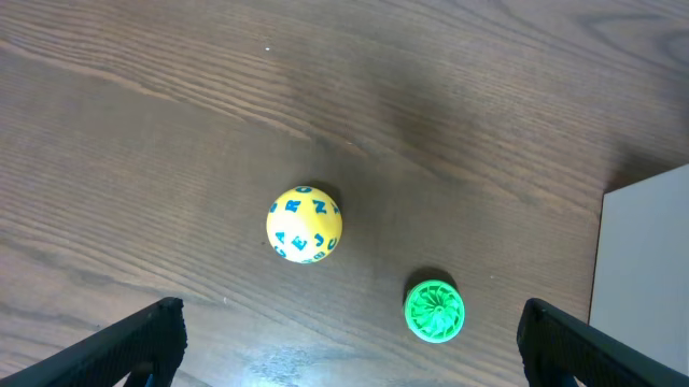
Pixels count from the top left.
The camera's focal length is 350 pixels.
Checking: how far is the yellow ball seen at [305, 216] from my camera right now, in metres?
0.282
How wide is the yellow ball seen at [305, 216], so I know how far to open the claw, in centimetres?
6.2
